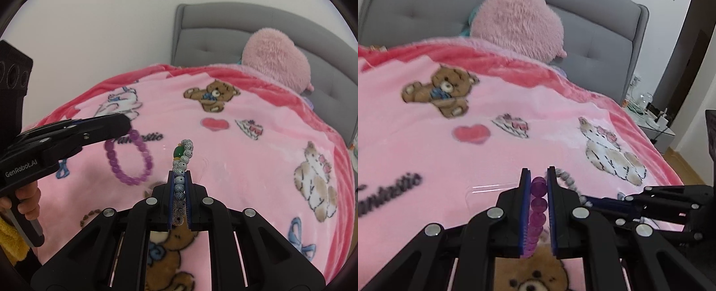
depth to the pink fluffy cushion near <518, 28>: 0.671 m.
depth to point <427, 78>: 0.478 m.
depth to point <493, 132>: 0.441 m.
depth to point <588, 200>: 0.170 m.
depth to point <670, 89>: 3.338 m.
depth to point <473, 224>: 0.075 m.
